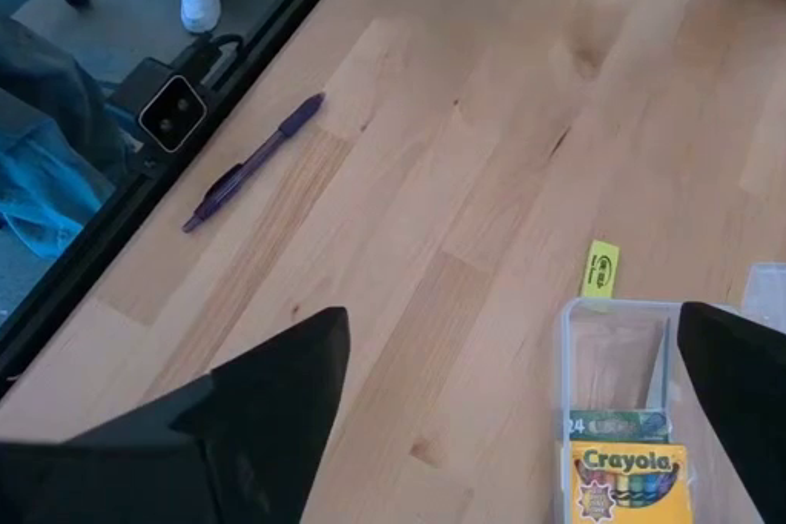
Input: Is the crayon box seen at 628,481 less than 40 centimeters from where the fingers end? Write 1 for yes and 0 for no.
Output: 1
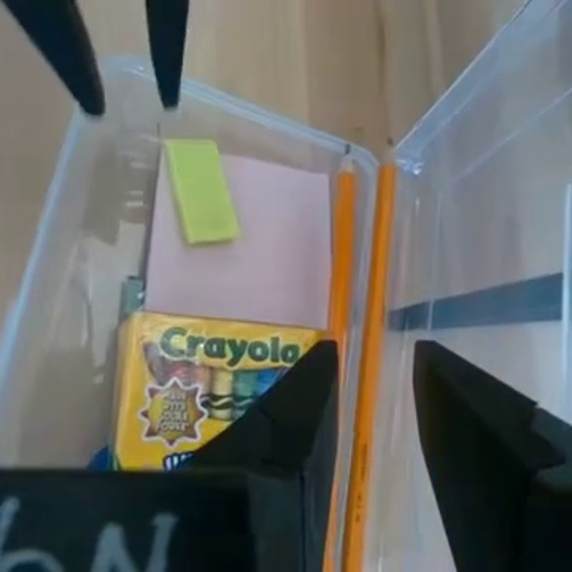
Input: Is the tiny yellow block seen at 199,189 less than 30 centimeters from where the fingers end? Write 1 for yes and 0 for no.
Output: 1
